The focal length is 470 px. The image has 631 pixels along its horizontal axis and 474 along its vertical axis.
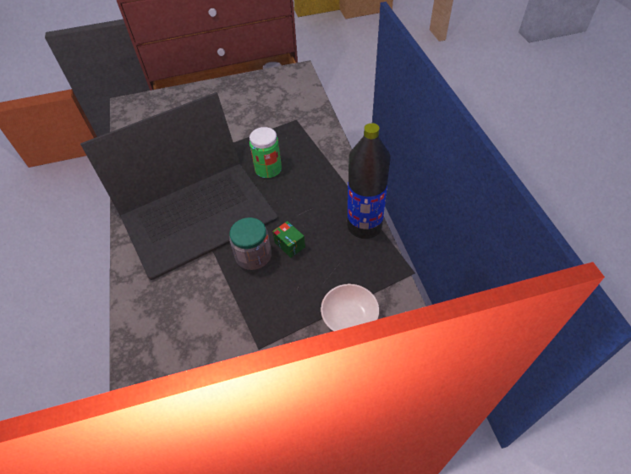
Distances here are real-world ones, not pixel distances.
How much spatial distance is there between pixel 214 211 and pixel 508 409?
3.242ft

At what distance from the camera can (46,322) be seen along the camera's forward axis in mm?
1770

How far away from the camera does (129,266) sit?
113.4 cm

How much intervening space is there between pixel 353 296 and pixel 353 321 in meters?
0.057

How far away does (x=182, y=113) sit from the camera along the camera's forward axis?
1158 mm

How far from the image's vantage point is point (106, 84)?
2.073m

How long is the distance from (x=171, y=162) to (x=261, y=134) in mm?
246

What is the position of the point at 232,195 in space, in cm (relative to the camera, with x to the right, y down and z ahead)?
(-22.1, -10.9, 123.7)

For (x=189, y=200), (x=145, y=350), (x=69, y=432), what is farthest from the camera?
(x=189, y=200)

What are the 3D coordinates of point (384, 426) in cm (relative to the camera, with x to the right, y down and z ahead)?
(10.7, 29.3, 73.0)

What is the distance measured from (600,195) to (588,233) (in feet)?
0.788

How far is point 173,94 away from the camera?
5.059 ft

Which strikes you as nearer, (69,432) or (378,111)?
(69,432)

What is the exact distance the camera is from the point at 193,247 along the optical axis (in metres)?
1.142

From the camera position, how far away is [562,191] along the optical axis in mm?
2059

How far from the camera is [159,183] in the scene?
48.07 inches

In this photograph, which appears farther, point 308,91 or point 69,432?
point 308,91

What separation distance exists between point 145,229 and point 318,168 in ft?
1.597

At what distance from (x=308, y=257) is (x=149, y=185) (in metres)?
0.460

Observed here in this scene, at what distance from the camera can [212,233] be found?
1166 mm

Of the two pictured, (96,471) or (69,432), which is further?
(96,471)

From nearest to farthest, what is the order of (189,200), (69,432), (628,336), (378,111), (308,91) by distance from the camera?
(69,432) < (628,336) < (189,200) < (308,91) < (378,111)

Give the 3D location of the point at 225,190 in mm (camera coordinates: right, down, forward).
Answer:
(-241, -123, 1251)
